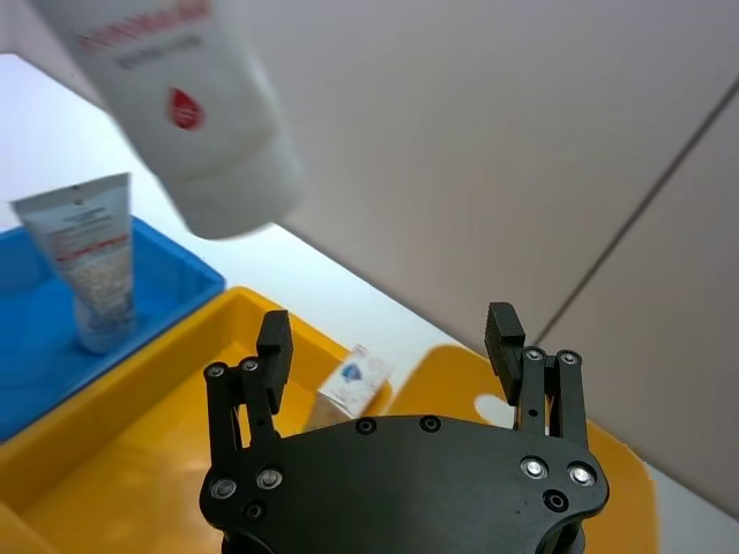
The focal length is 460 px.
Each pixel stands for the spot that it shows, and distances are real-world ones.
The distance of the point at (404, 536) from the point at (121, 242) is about 33.5 centimeters.
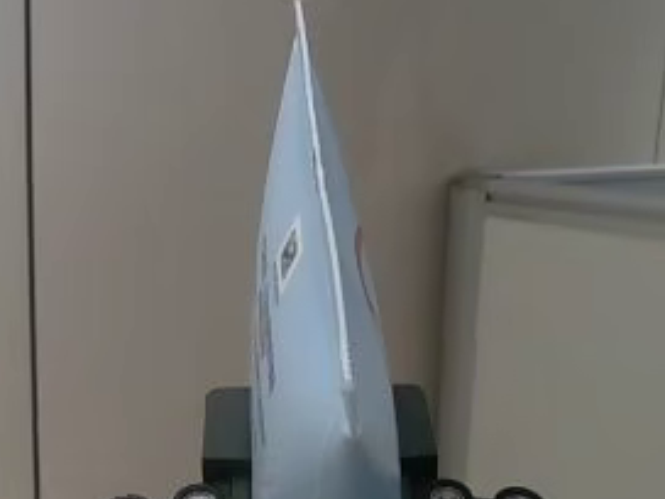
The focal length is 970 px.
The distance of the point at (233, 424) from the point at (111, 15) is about 41.4 centimeters.
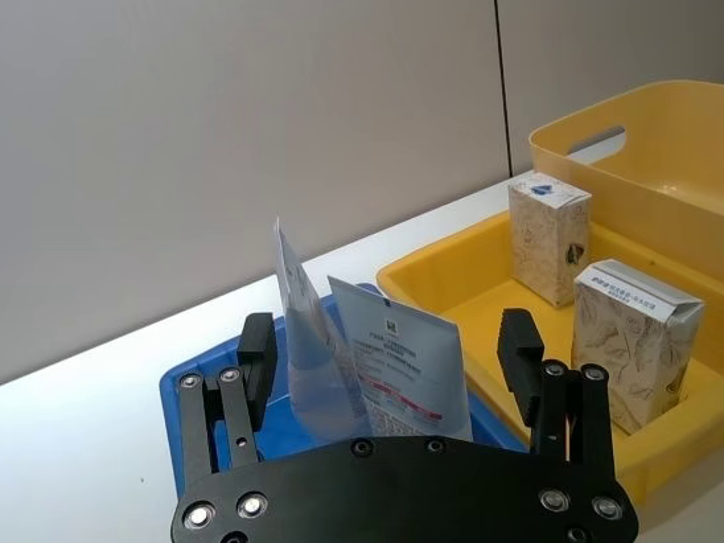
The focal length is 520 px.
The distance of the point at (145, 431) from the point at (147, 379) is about 6.2 centimeters.
